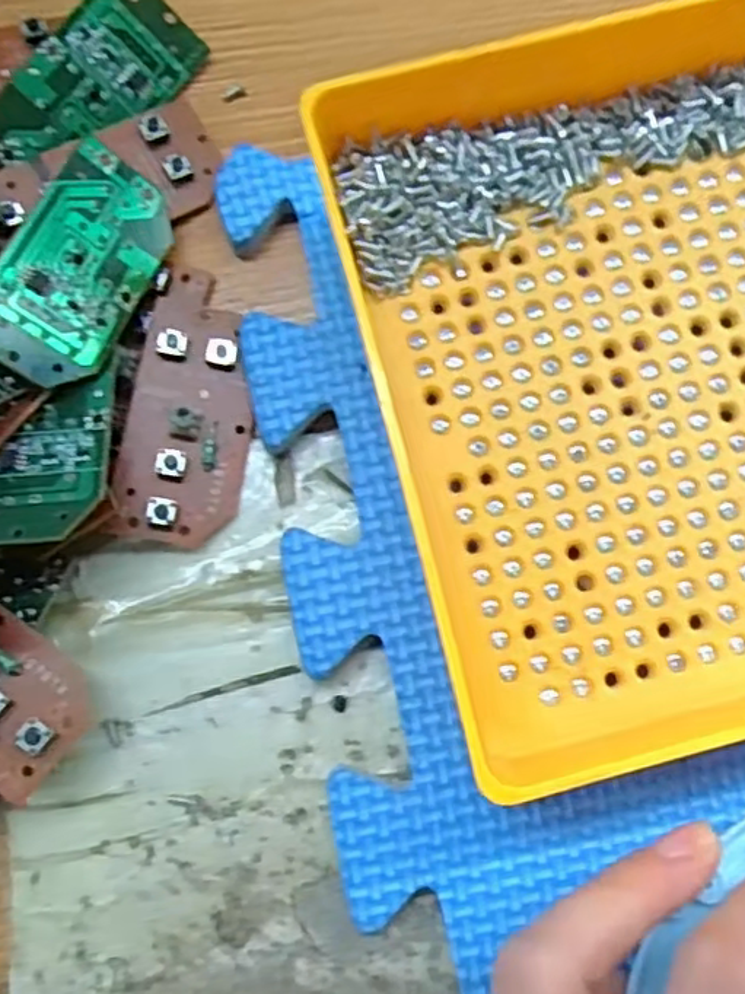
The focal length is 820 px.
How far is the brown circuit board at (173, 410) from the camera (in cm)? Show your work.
Endpoints: (207, 275), (154, 543)
Real size ≈ 6.7 cm
Size in the image = √((207 − 154)² + (543 − 275)²) = 273 px
Depth = focal length × real size / size in the image = 820 × 6.7 / 273 = 20.1 cm
